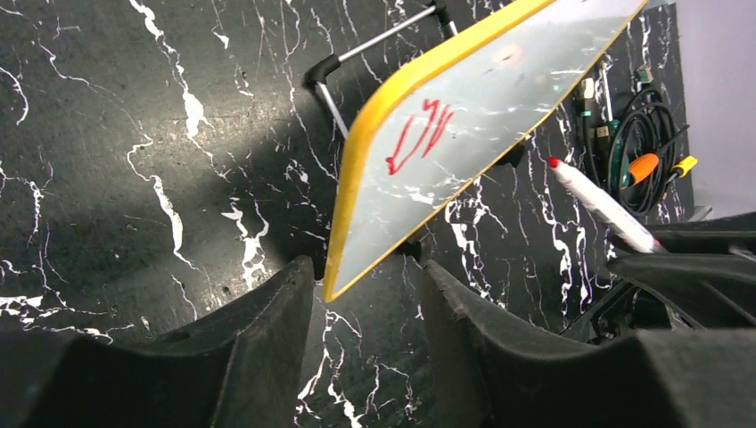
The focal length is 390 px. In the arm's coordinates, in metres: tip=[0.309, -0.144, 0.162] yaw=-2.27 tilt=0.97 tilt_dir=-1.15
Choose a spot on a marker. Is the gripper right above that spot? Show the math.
Marker: pixel (599, 204)
Going straight down, the gripper lands at: (325, 253)
Error right in the image ≈ 0.096 m
Error up in the image ≈ 0.023 m
Image right, in the arm's axes = (cos(yaw), sin(yaw)) = (cos(-2.27), sin(-2.27)) = (-0.644, -0.765)
Image up, in the arm's axes = (-sin(yaw), cos(yaw)) = (0.765, -0.644)
Move = error right × image right + error up × image up = 0.096 × (-0.644, -0.765) + 0.023 × (0.765, -0.644) = (-0.044, -0.088) m
Goal = tip + move = (0.309, -0.144) + (-0.044, -0.088) = (0.265, -0.232) m
Length of the move = √((-0.044)² + (-0.088)²) = 0.098 m
Lined up (within 0.02 m)? 0.098 ≥ 0.02, so no
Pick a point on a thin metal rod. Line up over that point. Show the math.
Thin metal rod: pixel (365, 46)
Going straight down, the gripper lands at: (325, 253)
Error right in the image ≈ 0.084 m
Error up in the image ≈ 0.147 m
Image right, in the arm's axes = (cos(yaw), sin(yaw)) = (cos(-2.27), sin(-2.27)) = (-0.644, -0.765)
Image up, in the arm's axes = (-sin(yaw), cos(yaw)) = (0.765, -0.644)
Move = error right × image right + error up × image up = 0.084 × (-0.644, -0.765) + 0.147 × (0.765, -0.644) = (0.058, -0.159) m
Goal = tip + move = (0.309, -0.144) + (0.058, -0.159) = (0.367, -0.303) m
Length of the move = √(0.058² + (-0.159)²) = 0.169 m
Lined up to begin with (within 0.02 m)? 0.169 ≥ 0.02, so no
